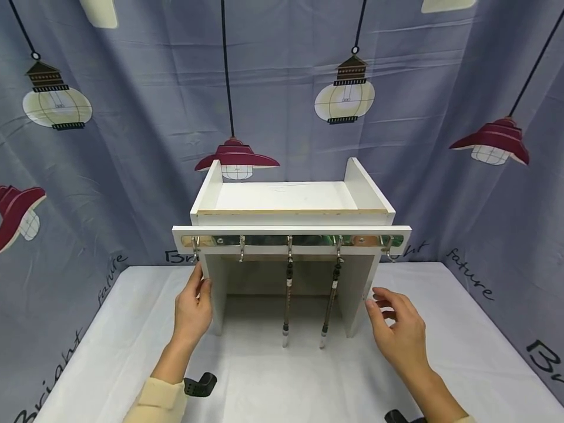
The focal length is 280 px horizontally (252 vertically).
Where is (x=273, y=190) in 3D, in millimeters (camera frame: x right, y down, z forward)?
(-22, -56, 671)

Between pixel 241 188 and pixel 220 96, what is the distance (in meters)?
0.230

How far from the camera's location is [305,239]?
18.12 inches

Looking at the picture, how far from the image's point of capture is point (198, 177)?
2.143 feet

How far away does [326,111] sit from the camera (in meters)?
0.592

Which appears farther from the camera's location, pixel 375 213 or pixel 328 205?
pixel 328 205

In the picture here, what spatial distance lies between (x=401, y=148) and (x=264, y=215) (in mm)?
403

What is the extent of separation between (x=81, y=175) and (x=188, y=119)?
303 millimetres

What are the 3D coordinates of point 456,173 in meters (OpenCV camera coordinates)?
(0.444, -0.109, 0.761)

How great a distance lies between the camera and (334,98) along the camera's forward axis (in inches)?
22.75

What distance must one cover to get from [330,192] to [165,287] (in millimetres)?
557

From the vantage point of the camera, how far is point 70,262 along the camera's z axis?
57.3 cm

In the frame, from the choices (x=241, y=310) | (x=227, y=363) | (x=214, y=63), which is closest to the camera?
(x=214, y=63)

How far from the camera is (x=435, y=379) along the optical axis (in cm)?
42.8

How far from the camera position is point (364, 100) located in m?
0.588

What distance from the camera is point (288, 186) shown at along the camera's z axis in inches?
27.12

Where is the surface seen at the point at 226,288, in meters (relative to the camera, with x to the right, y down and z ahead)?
(-0.158, 0.244, 0.784)

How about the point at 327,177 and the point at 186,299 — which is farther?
the point at 327,177

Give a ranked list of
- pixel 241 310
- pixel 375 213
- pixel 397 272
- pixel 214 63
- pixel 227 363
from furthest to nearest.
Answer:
1. pixel 397 272
2. pixel 241 310
3. pixel 227 363
4. pixel 214 63
5. pixel 375 213

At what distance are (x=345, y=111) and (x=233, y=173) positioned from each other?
29.3 cm

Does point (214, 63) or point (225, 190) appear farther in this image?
point (225, 190)

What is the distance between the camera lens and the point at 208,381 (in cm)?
45.3

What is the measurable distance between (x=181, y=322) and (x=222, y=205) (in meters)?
0.269
